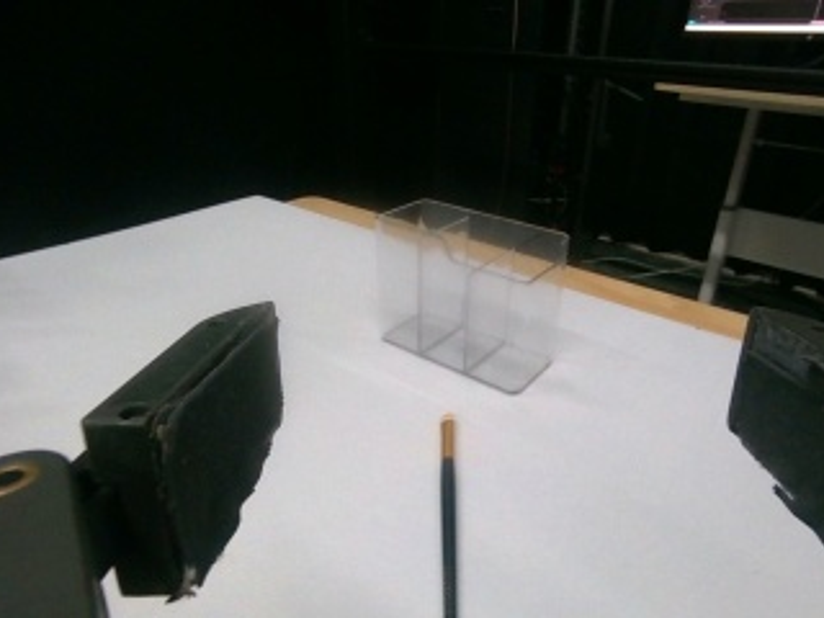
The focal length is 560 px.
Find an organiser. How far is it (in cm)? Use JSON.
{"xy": [472, 289], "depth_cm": 37.3}
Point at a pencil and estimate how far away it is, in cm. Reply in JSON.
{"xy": [446, 516], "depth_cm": 29.0}
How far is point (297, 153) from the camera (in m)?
1.427
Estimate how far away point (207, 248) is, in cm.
60.4
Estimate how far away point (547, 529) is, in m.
0.286
